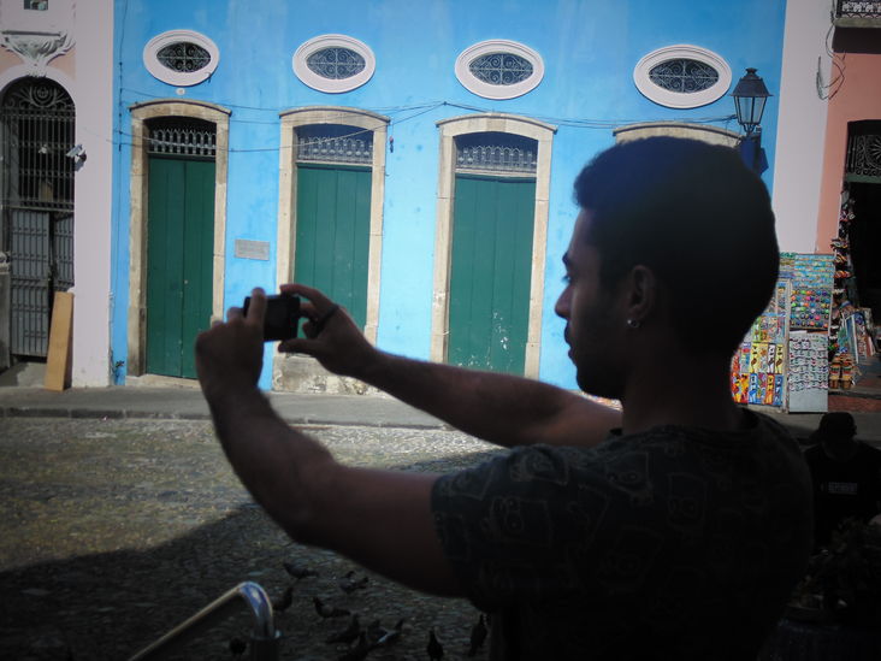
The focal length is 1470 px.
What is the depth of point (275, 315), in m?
1.854
